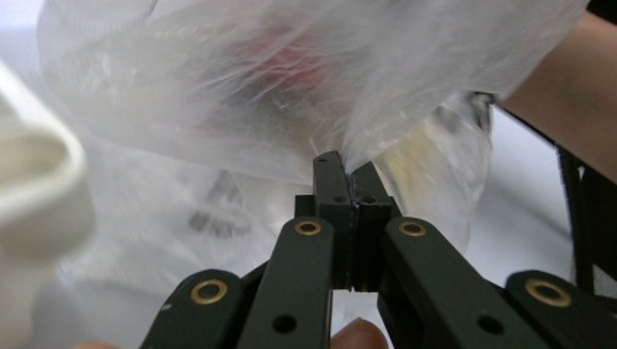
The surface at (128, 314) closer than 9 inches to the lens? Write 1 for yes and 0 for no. 1
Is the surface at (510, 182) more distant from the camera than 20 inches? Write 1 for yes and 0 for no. 0
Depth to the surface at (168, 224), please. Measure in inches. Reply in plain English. About 5.7 inches.
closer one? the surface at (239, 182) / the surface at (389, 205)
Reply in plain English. The surface at (389, 205) is nearer.
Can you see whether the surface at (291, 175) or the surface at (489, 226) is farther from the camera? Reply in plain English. The surface at (489, 226) is more distant.
